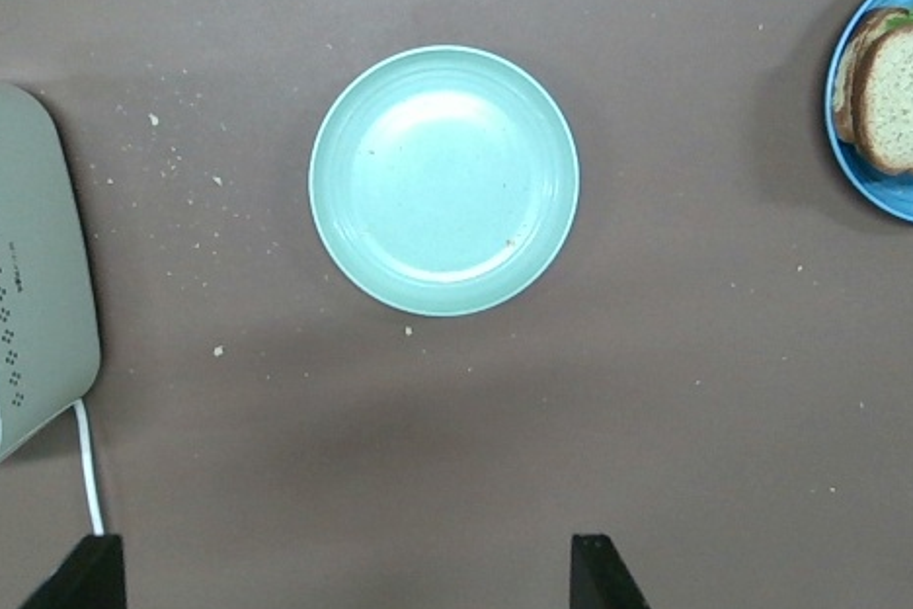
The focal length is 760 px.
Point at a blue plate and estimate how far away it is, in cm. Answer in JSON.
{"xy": [445, 162], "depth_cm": 57.0}
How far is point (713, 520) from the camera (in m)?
0.623
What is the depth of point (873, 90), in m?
0.517
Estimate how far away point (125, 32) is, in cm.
55.8
